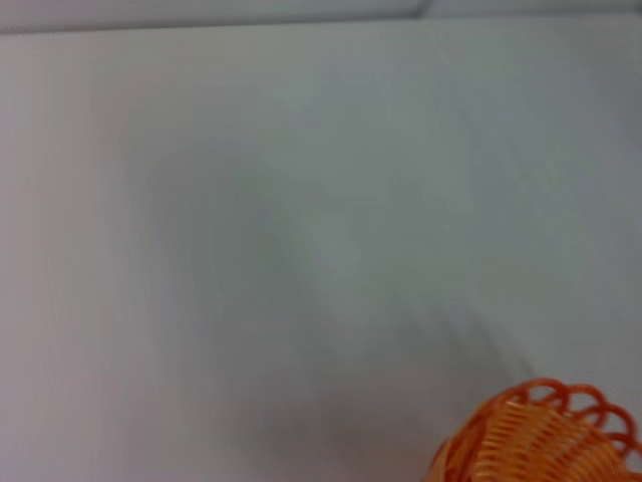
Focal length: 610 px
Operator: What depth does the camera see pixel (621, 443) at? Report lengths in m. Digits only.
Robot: 0.355
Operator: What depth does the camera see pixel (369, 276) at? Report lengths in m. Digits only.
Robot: 0.323
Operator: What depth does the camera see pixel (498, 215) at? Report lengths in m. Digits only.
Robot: 0.394
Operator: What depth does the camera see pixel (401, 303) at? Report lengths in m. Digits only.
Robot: 0.325
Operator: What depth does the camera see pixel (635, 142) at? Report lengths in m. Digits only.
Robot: 0.522
